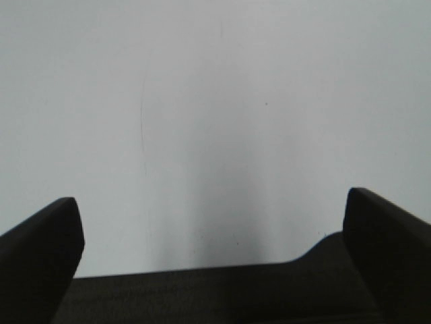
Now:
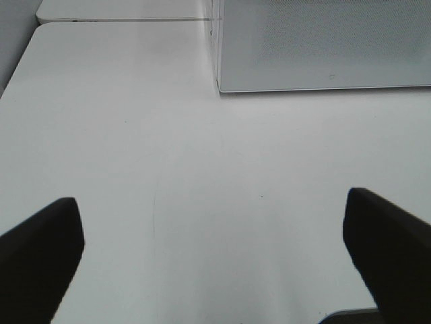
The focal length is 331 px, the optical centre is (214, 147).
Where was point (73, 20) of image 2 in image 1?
out of view
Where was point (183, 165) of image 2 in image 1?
[172, 53]
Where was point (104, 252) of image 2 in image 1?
[86, 160]
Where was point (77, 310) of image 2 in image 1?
hidden
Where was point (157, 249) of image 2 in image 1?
[146, 157]
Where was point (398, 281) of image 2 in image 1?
on the gripper
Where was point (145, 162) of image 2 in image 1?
[125, 48]
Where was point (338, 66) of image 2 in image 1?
out of view
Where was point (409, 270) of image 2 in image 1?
on the gripper
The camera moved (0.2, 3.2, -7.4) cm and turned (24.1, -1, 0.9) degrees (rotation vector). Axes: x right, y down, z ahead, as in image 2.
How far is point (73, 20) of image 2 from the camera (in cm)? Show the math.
Match in image 1: out of view, so can't triangulate
Depth by eye ≈ 69.1 cm
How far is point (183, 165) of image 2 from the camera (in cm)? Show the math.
Match in image 1: (172, 53)
Lens distortion: small
With the camera's turn undone = (172, 53) rotated by (-24.1, 1, -0.9) degrees = (179, 196)
Shift in y = 196 - 165 = 31 px
Pixels from centre = 196 - 147 = 49 px
Depth = (focal length * move down - pixels from centre * move ahead) / shift = (331 * 3.2 - 49 * (-7.4)) / 31 = (1059.2 - (-362.6)) / 31 = 1421.8 / 31 = 45.9 cm
